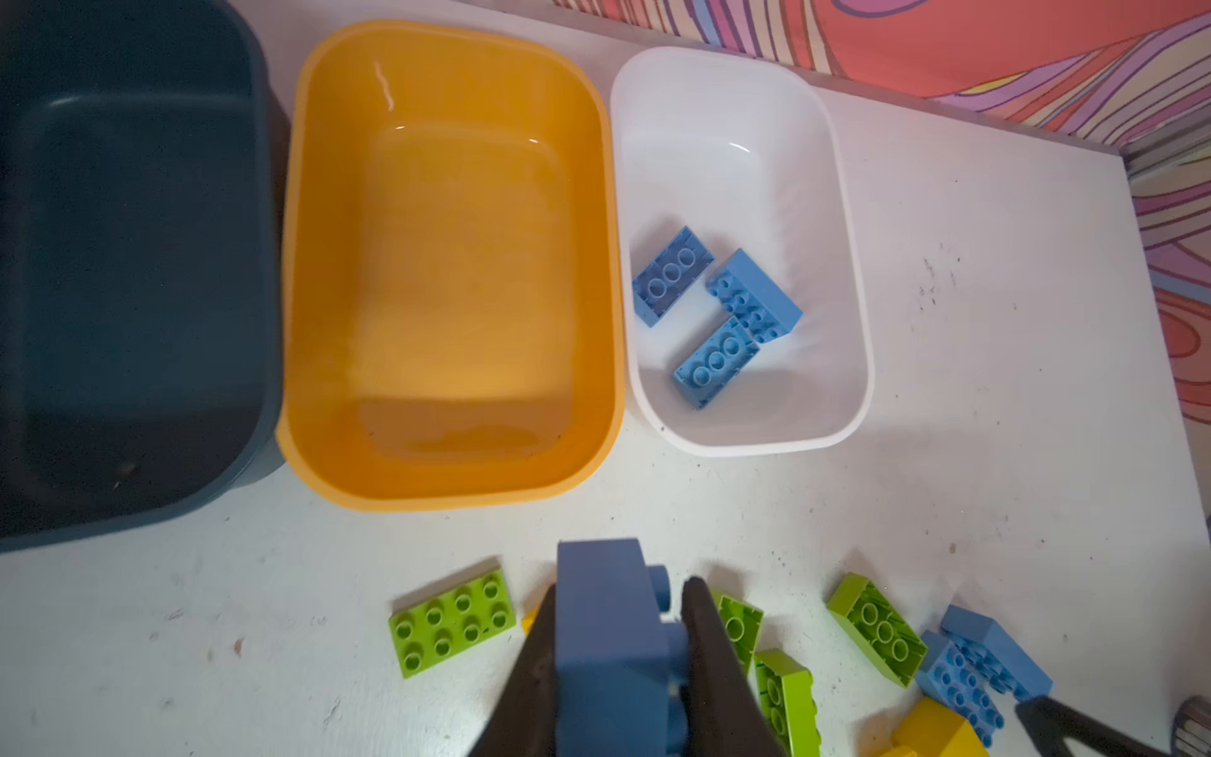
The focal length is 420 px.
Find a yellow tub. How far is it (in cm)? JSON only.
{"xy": [451, 287], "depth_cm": 27.7}
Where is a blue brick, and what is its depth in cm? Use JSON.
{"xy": [746, 290], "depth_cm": 29.2}
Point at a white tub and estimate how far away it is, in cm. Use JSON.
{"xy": [725, 143], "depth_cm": 34.0}
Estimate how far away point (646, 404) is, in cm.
22.9
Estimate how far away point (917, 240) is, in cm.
38.6
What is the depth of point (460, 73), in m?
0.260
